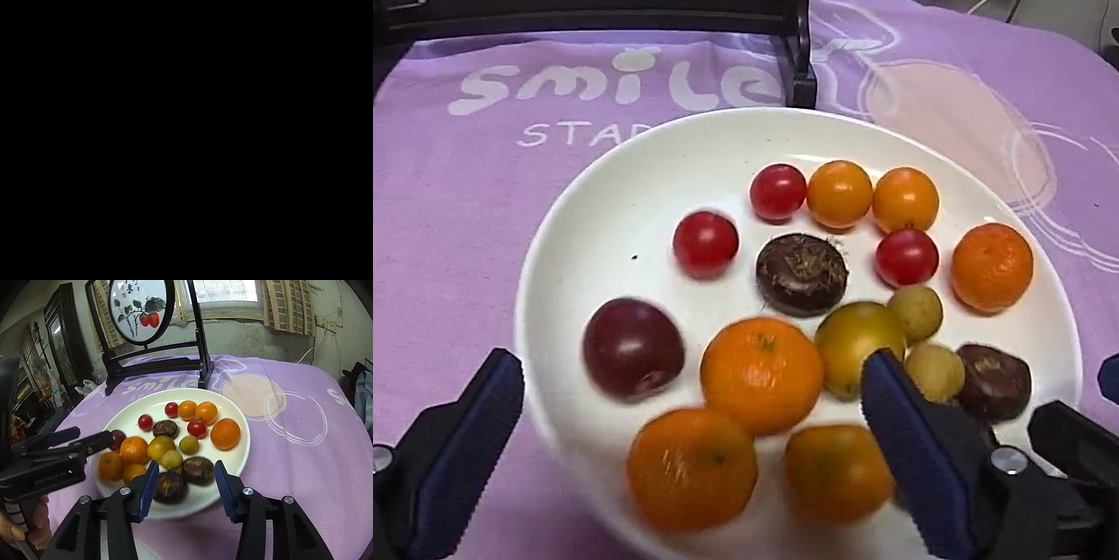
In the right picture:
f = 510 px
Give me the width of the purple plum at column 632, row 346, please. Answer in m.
0.037
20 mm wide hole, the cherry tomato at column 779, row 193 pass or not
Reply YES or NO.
NO.
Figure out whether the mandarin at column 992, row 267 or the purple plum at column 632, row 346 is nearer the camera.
purple plum
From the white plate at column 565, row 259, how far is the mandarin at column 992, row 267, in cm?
19.9
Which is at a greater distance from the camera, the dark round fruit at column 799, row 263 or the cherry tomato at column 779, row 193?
cherry tomato
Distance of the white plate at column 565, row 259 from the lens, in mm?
222
